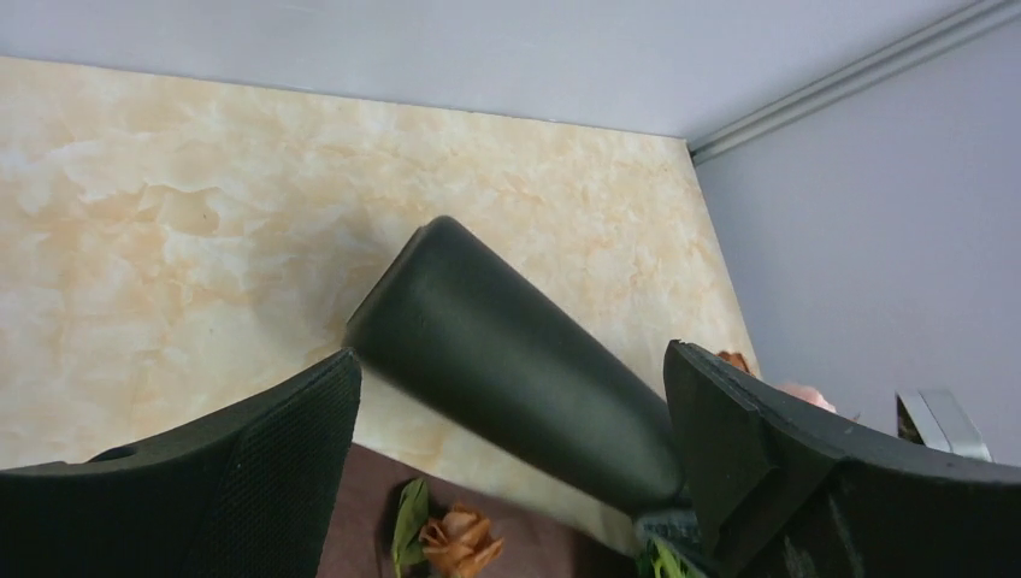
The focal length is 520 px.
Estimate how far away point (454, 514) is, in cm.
31.7
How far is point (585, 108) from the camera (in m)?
0.528
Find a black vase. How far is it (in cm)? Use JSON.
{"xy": [462, 334], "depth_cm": 25.6}
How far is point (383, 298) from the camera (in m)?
0.251
